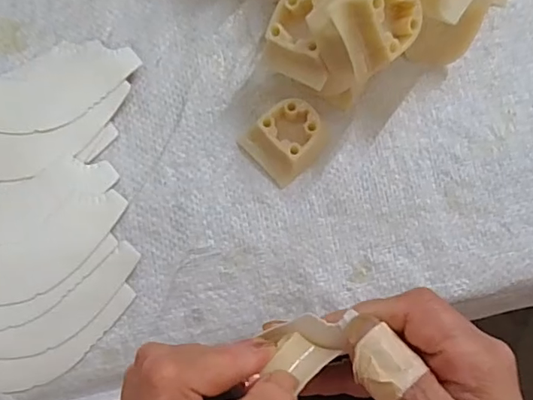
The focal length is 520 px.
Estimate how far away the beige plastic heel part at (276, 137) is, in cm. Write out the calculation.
Opposite edges: (259, 166), (317, 111)
Actual size ≈ 4.5 cm
Size in the image = sqrt((317 - 259)^2 + (166 - 111)^2) = 80 px
Depth = focal length * actual size / size in the image = 520 * 4.5 / 80 = 29.2 cm
